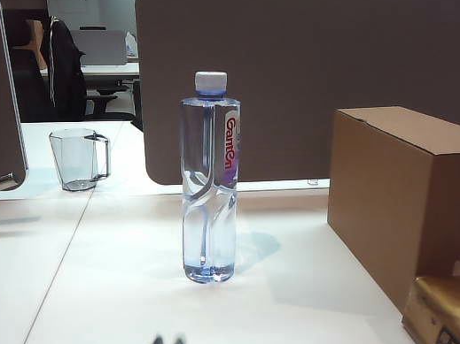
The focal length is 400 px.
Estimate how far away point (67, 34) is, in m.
2.85
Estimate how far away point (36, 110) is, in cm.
245.7
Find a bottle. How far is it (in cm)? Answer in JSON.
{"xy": [210, 179], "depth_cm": 42.2}
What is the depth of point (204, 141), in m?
0.41
